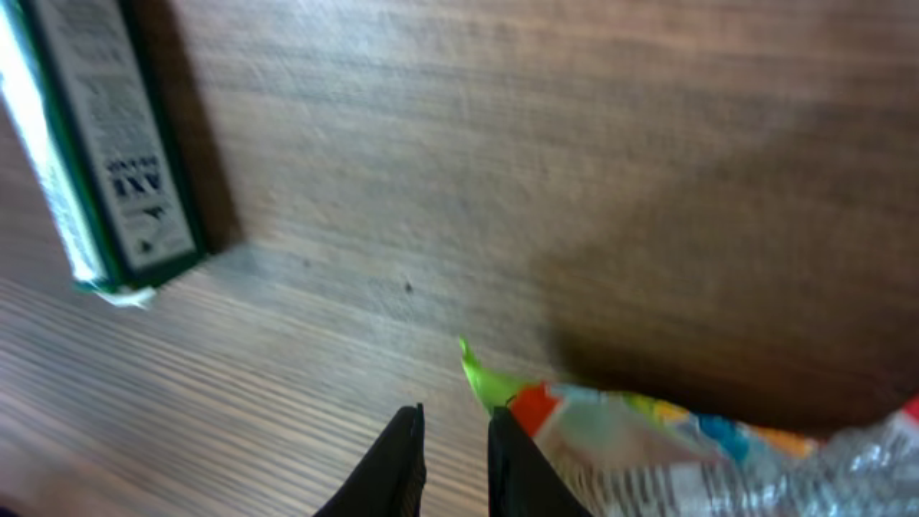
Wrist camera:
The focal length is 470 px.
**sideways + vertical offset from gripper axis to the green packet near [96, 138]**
10.8 centimeters left, 4.6 centimeters up

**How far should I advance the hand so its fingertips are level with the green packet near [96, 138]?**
about 6.8 centimeters

